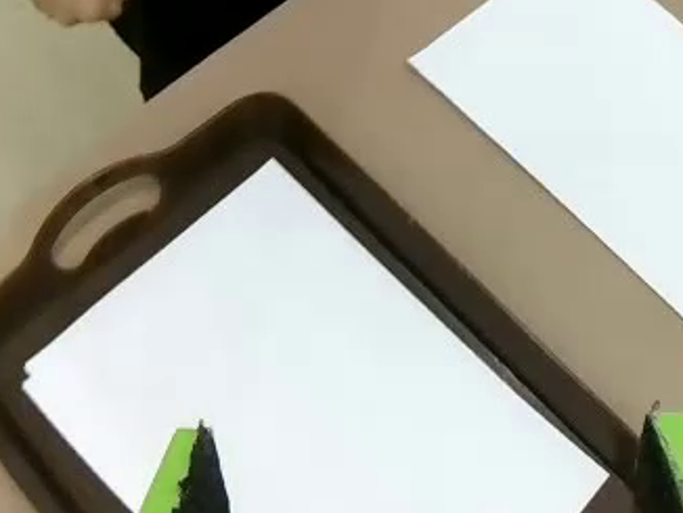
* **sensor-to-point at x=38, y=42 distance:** 59.4 in
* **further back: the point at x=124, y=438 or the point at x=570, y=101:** the point at x=570, y=101
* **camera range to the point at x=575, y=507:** 17.0 in
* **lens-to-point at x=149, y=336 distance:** 18.0 in
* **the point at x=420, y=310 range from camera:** 18.5 in
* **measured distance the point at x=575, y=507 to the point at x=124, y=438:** 10.9 in
